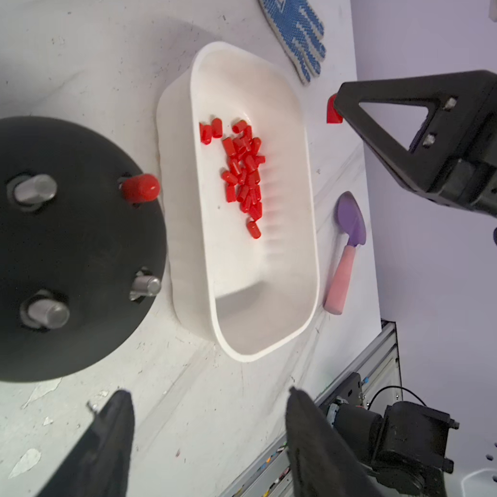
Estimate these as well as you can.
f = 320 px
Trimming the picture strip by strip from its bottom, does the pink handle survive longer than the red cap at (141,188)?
no

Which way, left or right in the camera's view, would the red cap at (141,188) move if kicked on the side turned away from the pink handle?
right

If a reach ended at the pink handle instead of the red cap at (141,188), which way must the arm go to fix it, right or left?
left

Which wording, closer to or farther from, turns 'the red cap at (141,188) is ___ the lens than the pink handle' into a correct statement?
closer to

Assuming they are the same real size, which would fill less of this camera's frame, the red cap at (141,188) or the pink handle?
the pink handle

